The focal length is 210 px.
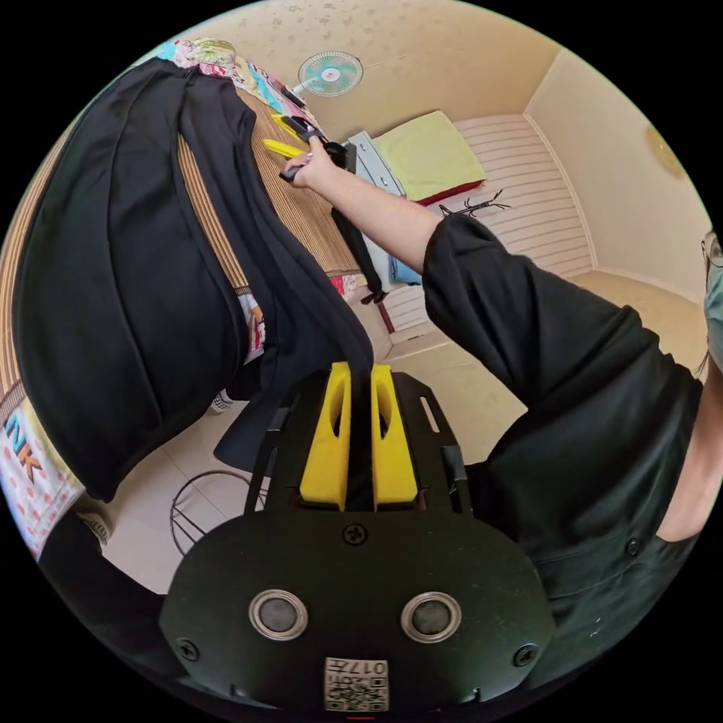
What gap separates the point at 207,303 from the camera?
0.194 m

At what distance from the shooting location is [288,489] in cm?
6.1

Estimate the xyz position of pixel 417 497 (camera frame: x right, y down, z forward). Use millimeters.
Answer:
(17, 42, 62)

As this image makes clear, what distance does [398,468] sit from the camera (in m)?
0.069

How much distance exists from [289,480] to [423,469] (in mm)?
46

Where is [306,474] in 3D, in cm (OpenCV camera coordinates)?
(-2.0, 3.6, 6.6)

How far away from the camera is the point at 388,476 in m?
0.067

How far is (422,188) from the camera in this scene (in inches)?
68.69

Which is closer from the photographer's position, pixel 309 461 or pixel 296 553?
pixel 296 553

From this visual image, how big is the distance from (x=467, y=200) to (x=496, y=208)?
1.292 feet

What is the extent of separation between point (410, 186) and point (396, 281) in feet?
6.283

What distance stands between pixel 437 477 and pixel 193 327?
25.4cm

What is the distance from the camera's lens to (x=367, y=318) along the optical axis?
256.1 centimetres

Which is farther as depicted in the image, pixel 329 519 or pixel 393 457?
pixel 393 457

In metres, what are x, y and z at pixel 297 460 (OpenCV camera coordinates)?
(-0.024, 0.032, 0.070)

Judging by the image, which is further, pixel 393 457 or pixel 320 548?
pixel 393 457

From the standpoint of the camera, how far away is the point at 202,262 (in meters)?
0.186

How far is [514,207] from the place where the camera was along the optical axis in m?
1.754

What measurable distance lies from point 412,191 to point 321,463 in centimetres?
264.7

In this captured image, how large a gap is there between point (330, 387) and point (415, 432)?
0.150 feet

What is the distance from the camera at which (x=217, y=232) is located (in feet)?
0.704
